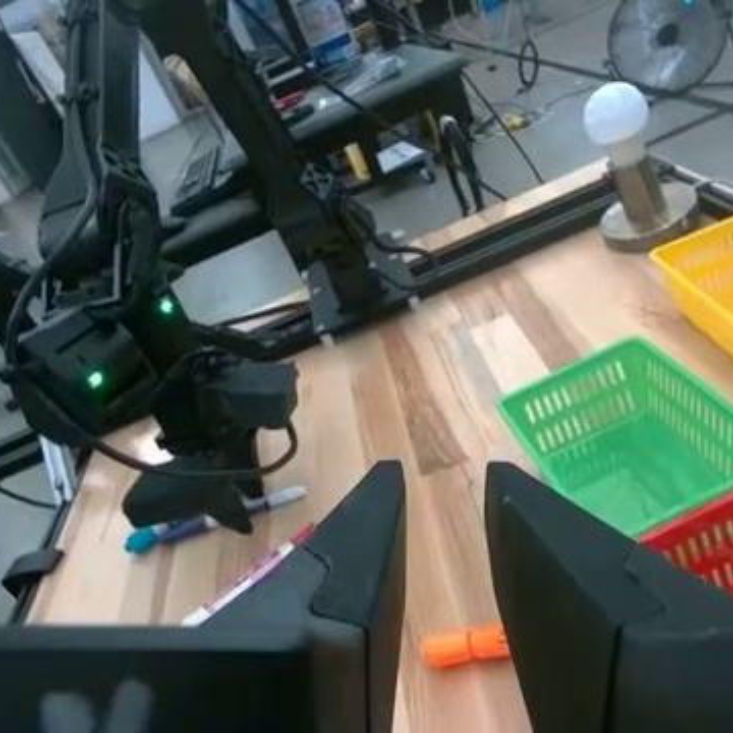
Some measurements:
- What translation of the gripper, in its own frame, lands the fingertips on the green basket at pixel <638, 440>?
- 16.6 cm to the right, then 15.0 cm down, then 31.4 cm forward
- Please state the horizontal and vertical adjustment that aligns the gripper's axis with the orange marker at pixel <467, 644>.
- 3.7 cm to the right, then 21.8 cm down
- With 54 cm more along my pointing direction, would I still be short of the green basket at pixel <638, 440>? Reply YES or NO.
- NO
